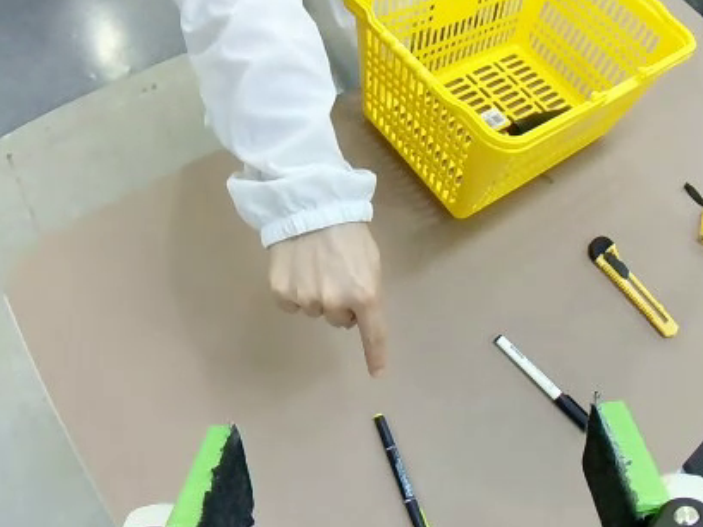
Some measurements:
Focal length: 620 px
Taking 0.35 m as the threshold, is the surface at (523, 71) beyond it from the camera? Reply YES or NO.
YES
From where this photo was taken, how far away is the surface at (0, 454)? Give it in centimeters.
130.9 cm
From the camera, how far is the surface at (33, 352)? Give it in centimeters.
56.9 cm
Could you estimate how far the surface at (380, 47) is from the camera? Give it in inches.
22.8 in
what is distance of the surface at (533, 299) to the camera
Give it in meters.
0.654 m
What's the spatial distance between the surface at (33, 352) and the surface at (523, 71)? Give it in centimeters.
70.8 cm
